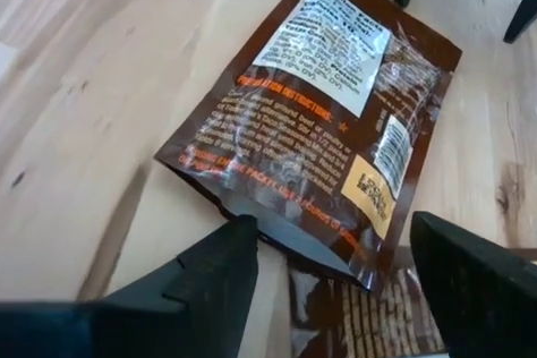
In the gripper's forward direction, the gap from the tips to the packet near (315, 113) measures 1.1 cm.
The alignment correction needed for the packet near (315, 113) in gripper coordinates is 0.7 cm left and 3.3 cm up.
